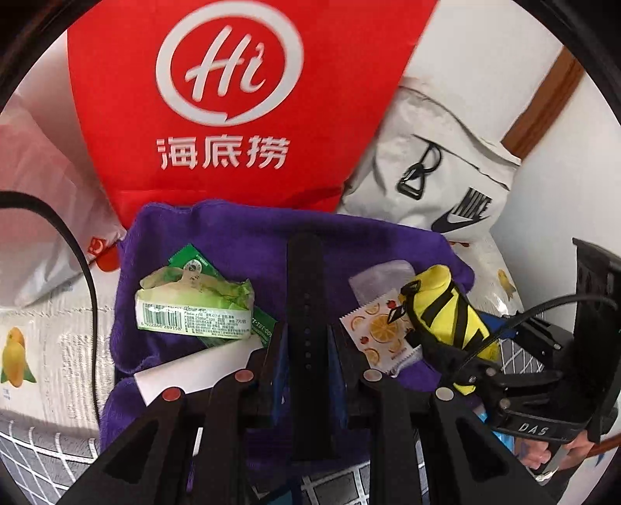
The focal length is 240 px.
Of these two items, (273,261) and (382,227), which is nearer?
(273,261)

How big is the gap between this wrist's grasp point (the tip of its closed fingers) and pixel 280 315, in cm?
6.5

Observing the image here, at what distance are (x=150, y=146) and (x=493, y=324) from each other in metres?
0.310

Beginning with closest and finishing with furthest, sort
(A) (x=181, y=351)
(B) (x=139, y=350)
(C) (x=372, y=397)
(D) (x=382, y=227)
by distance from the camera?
(C) (x=372, y=397) → (B) (x=139, y=350) → (A) (x=181, y=351) → (D) (x=382, y=227)

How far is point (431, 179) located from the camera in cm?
21.8

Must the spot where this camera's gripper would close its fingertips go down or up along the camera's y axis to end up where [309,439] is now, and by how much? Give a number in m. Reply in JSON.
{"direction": "down", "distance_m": 0.044}

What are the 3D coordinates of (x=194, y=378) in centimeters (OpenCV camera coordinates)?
(-5.8, 5.7, 10.6)

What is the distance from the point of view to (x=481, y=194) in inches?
9.73

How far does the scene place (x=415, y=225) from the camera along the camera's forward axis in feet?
0.849

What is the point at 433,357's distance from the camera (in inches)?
5.45

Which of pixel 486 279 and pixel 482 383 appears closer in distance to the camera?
pixel 482 383

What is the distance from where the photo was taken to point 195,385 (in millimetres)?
105

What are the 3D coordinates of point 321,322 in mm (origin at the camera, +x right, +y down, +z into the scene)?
(8, 27, 120)

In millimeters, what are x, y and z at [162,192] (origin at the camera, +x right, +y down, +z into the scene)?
(-120, -65, 167)

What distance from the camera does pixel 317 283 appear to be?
0.429 ft

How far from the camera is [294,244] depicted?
0.142 m

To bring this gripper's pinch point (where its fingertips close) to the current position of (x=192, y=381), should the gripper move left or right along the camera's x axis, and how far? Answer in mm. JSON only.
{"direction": "left", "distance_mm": 59}

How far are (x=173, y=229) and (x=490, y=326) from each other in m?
0.292

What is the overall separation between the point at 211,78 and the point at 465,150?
265 mm

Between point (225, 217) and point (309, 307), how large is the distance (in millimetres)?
118

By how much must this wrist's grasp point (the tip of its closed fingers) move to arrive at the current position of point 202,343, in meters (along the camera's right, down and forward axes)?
(-0.077, 0.020, 0.029)

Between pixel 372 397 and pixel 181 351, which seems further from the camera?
pixel 181 351

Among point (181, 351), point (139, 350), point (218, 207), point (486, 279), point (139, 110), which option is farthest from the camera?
point (486, 279)

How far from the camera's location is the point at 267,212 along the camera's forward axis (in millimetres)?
204

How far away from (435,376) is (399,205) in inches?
7.25

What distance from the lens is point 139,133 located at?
112 mm

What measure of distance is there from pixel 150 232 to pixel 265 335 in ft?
0.423
